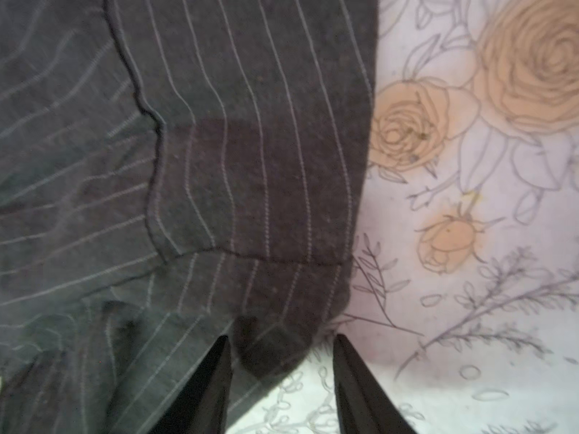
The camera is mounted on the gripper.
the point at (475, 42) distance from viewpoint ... 2.8 inches
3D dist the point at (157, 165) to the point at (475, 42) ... 4.1 inches
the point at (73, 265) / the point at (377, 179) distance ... 4.5 inches
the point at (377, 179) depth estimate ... 3.3 inches
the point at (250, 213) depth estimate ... 3.2 inches
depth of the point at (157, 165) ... 3.3 inches
